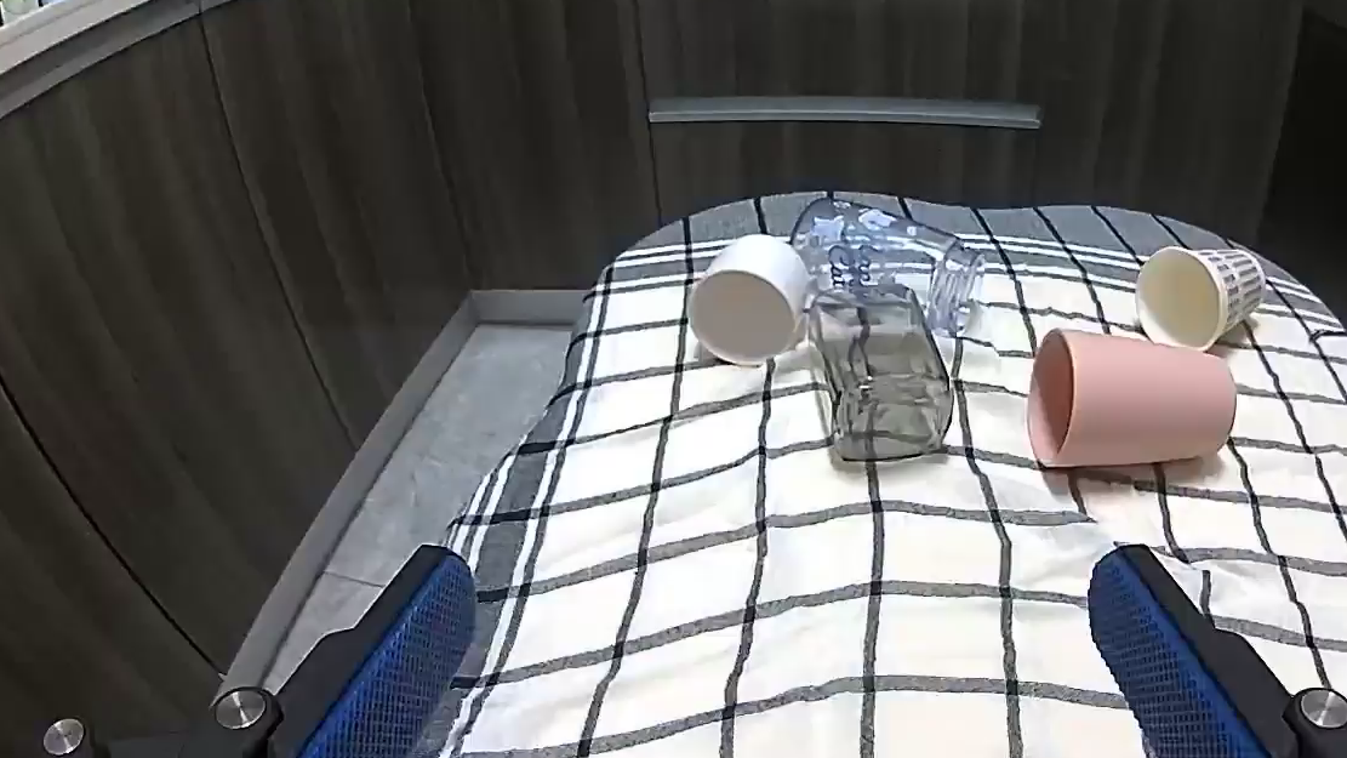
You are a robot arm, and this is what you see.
One statement says the pink cup at (1109, 395) is right of the image centre; another says it is left. Which should be rejected, the first or the second?
Answer: The second
Is it true or false that the pink cup at (1109, 395) lies on the side of the white paper cup at (746, 308) opposite the right?
Answer: False
